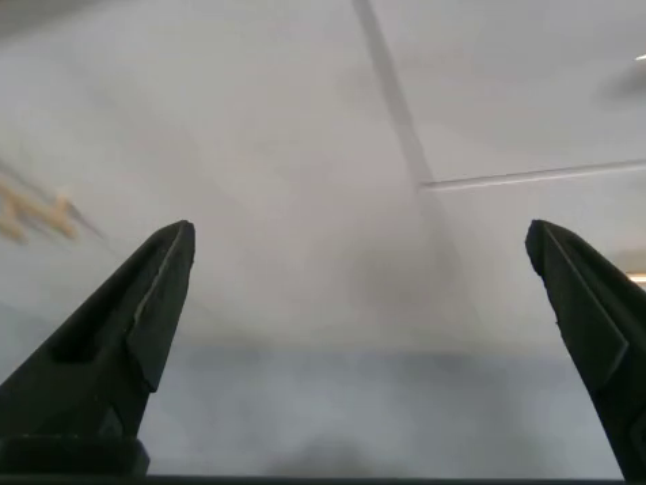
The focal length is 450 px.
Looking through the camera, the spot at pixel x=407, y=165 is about 33.4 centimetres away.
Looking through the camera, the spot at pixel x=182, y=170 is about 37.8 centimetres away.
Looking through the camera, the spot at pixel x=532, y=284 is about 46.7 centimetres away.
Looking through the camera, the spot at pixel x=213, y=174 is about 37.8 centimetres away.
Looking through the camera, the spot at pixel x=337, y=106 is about 29.3 centimetres away.
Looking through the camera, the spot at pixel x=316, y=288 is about 55.7 centimetres away.
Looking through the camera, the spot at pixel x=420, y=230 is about 40.9 centimetres away.
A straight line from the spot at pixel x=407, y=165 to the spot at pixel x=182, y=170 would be 18.8 centimetres long.
